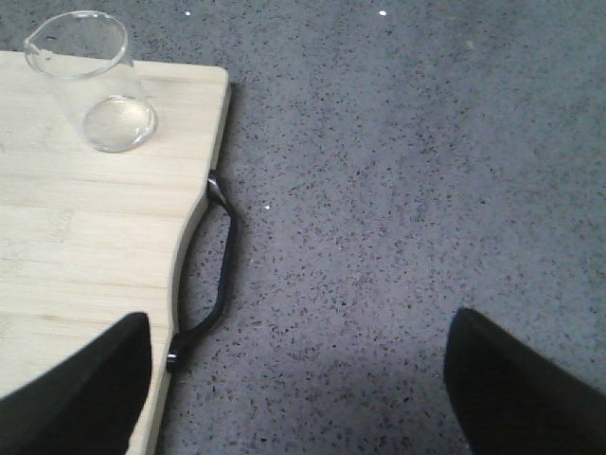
### Okay, pixel [261, 428] versus pixel [373, 67]: which one's closer to the camera?
(a) pixel [261, 428]
(b) pixel [373, 67]
(a) pixel [261, 428]

### Okay, pixel [311, 88] versus pixel [189, 236]: which one's closer to the camera?
(a) pixel [311, 88]
(b) pixel [189, 236]
(b) pixel [189, 236]

### Okay, pixel [500, 306] versus pixel [37, 384]: which one's closer to the camera?
(a) pixel [500, 306]
(b) pixel [37, 384]
(b) pixel [37, 384]

### What's the distance to pixel [363, 180] from the camera position?
(a) 11.3 inches
(b) 6.2 inches
(c) 20.8 inches
(a) 11.3 inches

### Pixel [189, 236] and pixel [500, 306]: distance?
(a) 6.7 inches
(b) 2.4 inches
(c) 4.0 inches
(a) 6.7 inches

